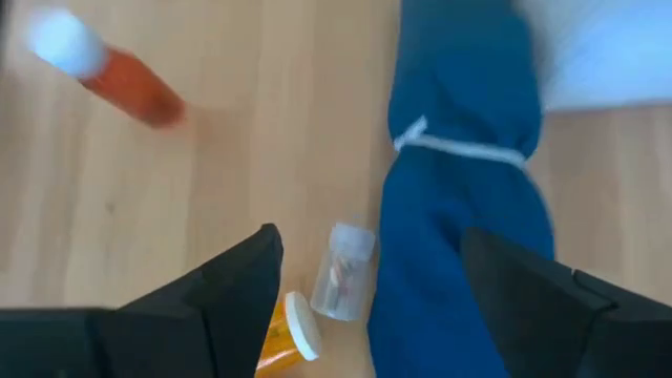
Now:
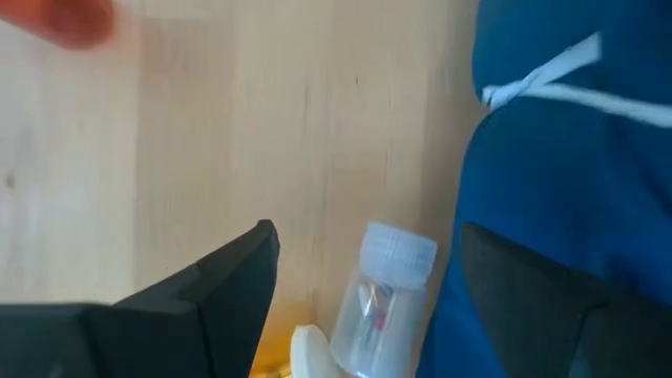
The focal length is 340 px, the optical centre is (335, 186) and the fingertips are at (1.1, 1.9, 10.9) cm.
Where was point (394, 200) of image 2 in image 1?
[349, 207]
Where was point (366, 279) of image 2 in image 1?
[333, 259]
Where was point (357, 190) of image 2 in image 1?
[327, 202]
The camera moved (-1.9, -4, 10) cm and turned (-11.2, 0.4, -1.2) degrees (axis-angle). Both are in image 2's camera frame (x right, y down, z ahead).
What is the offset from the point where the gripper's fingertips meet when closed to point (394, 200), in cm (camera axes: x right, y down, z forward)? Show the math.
Match in image 1: (349, 207)
Lens distortion: small
Without the rotation = (349, 207) rotated by (11.2, -0.4, 1.2) degrees = (347, 141)
Parallax in y = 141 - 200 = -59 px
Pixels from centre = 141 - 186 = -45 px
Depth = (focal length · move down - pixels from centre · move ahead) / parallax = (340 · (-4) - (-45) · 10) / (-59) = (-1360 - (-450)) / (-59) = -910 / (-59) = 15.4 cm
Right of the camera = (x - centre x) · depth / focal length = (394 - 335) · 15.4 / 340 = 2.7 cm
Down from the camera = (y - centre y) · depth / focal length = (200 - 186) · 15.4 / 340 = 0.6 cm
From the fingertips = (right, down, depth) - fingertips = (2.7, 0.6, 15.4) - (1.1, 1.9, 10.9) = (1.6, -1.3, 4.5) cm
If I closed now, would that point be between the fingertips? no
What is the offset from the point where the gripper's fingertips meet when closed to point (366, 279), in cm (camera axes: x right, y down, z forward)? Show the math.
Match in image 1: (333, 259)
Lens distortion: small
Without the rotation = (333, 259) rotated by (11.2, -0.4, 1.2) degrees = (330, 191)
Parallax in y = 191 - 279 = -88 px
Pixels from centre = 191 - 186 = 5 px
Depth = (focal length · move down - pixels from centre · move ahead) / parallax = (340 · (-4) - 5 · 10) / (-88) = (-1360 - 50) / (-88) = -1410 / (-88) = 16.0 cm
Right of the camera = (x - centre x) · depth / focal length = (366 - 335) · 16.0 / 340 = 1.5 cm
Down from the camera = (y - centre y) · depth / focal length = (279 - 186) · 16.0 / 340 = 4.4 cm
From the fingertips = (right, down, depth) - fingertips = (1.5, 4.4, 16.0) - (1.1, 1.9, 10.9) = (0.4, 2.5, 5.1) cm
If I closed now, would that point be between the fingertips? no
